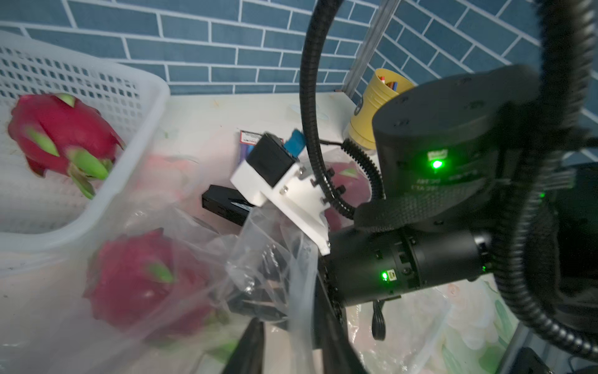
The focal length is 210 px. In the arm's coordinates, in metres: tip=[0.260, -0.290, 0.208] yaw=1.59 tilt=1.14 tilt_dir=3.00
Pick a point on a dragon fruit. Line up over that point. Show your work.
Dragon fruit: pixel (63, 135)
Going straight down, the gripper lands at: (238, 350)
Error right in the picture ≈ -0.233 m
Error up in the picture ≈ 0.183 m
Picture right, in the arm's axes = (cos(yaw), sin(yaw)) = (cos(1.59), sin(1.59)) = (-0.019, 1.000)
Picture up, in the arm's axes = (-sin(yaw), cos(yaw)) = (-1.000, -0.019)
Move = error right × picture right + error up × picture up = -0.233 × (-0.019, 1.000) + 0.183 × (-1.000, -0.019) = (-0.179, -0.236) m
Target = tip + move = (0.260, -0.290) + (-0.179, -0.236) = (0.081, -0.526) m
Length of the move = √((-0.179)² + (-0.236)²) = 0.296 m
Lined up before moving (within 0.02 m)? 0.296 ≥ 0.02, so no
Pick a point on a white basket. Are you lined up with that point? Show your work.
White basket: pixel (46, 213)
Going straight down, the gripper lands at: (238, 350)
Error right in the picture ≈ -0.252 m
Error up in the picture ≈ 0.128 m
Picture right, in the arm's axes = (cos(yaw), sin(yaw)) = (cos(1.59), sin(1.59)) = (-0.019, 1.000)
Picture up, in the arm's axes = (-sin(yaw), cos(yaw)) = (-1.000, -0.019)
Move = error right × picture right + error up × picture up = -0.252 × (-0.019, 1.000) + 0.128 × (-1.000, -0.019) = (-0.123, -0.254) m
Target = tip + move = (0.260, -0.290) + (-0.123, -0.254) = (0.137, -0.544) m
Length of the move = √((-0.123)² + (-0.254)²) = 0.282 m
Lined up (within 0.02 m)? 0.282 ≥ 0.02, so no
